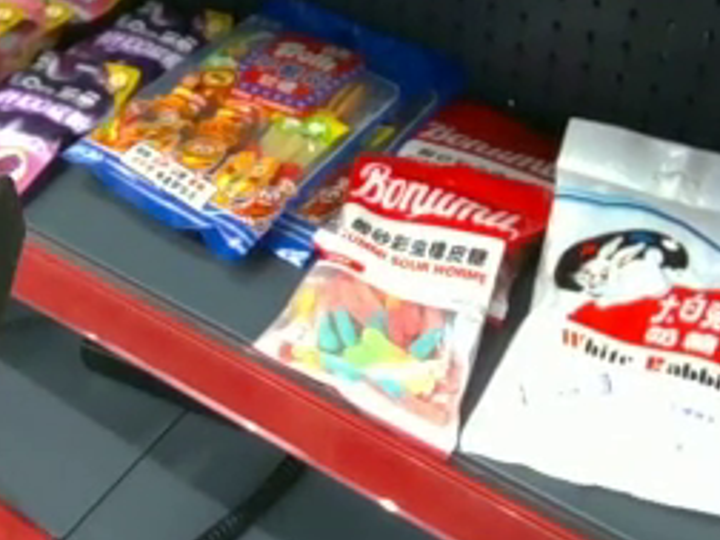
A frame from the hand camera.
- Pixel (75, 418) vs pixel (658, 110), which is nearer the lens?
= pixel (658, 110)
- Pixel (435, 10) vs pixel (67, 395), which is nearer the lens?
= pixel (435, 10)
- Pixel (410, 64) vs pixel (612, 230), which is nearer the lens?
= pixel (612, 230)
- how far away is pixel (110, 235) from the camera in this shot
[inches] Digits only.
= 23.9
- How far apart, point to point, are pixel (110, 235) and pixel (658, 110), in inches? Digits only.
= 14.9
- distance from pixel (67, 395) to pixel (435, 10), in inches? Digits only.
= 23.0
